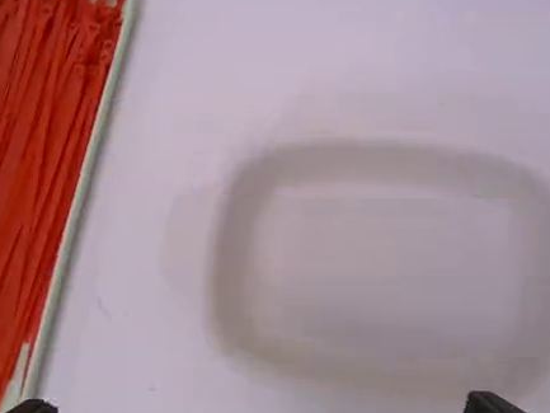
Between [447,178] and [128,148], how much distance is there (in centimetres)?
21.3

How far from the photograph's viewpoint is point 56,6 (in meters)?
0.375

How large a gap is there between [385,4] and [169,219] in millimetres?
205

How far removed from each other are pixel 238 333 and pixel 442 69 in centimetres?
21.2

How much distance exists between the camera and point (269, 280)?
1.012 feet

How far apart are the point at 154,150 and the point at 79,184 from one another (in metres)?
0.056

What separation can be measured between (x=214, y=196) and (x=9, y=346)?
0.172 metres

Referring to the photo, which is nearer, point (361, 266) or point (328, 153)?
point (361, 266)

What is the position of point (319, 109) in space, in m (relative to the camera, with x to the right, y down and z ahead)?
(0.029, -0.063, 0.335)

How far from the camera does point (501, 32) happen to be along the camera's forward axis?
32.8 cm

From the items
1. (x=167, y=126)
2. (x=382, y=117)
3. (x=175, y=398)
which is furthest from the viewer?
(x=167, y=126)

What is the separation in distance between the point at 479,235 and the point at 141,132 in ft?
0.760

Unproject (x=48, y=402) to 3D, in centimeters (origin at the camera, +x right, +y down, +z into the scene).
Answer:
(-14.9, 12.9, 31.3)

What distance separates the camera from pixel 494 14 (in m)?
0.331

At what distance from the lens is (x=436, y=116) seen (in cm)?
32.0

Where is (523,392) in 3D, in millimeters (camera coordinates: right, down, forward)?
(135, 101, 268)

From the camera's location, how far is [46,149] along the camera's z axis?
1.155 feet

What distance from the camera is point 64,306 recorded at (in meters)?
0.328

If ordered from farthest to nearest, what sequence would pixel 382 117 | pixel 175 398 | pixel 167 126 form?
pixel 167 126
pixel 382 117
pixel 175 398

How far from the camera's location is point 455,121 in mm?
317

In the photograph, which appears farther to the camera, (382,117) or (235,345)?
(382,117)

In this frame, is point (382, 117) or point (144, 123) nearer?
point (382, 117)

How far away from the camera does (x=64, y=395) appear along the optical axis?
0.313m
